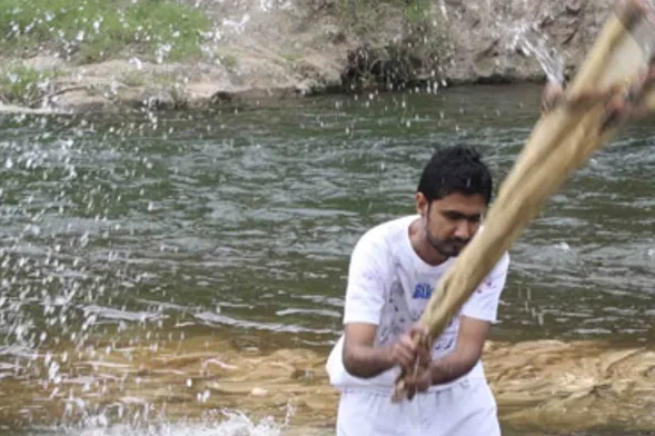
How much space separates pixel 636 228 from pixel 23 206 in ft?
17.4

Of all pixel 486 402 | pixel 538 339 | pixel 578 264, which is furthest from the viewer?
pixel 578 264

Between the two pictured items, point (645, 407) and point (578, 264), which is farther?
point (578, 264)

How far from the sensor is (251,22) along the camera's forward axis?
69.9 feet

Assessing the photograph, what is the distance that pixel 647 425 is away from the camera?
23.0ft

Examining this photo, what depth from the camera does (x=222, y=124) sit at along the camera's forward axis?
17712 mm

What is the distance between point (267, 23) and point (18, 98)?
13.2 feet

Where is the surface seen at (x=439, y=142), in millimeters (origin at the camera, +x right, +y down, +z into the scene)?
(1221, -816, 16559)

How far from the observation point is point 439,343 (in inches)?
194

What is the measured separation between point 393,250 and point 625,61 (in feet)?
3.60

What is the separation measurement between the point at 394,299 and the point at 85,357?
423 cm

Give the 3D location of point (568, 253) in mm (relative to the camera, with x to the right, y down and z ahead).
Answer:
(1817, 264, 11427)

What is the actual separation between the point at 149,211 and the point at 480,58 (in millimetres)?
10151

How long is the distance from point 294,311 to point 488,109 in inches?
391

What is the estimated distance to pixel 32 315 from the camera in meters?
9.81

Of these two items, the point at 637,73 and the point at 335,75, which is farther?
the point at 335,75

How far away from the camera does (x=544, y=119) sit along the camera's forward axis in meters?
4.21

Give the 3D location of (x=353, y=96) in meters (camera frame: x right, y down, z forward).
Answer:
(0.35, -1.65, 20.66)

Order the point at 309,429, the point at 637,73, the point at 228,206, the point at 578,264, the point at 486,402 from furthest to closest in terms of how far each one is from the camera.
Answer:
the point at 228,206, the point at 578,264, the point at 309,429, the point at 486,402, the point at 637,73

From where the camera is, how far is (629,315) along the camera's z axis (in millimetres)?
9560

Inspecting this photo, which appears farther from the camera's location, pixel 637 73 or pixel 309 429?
pixel 309 429

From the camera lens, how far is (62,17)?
2122 centimetres

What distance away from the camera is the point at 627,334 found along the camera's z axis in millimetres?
9106
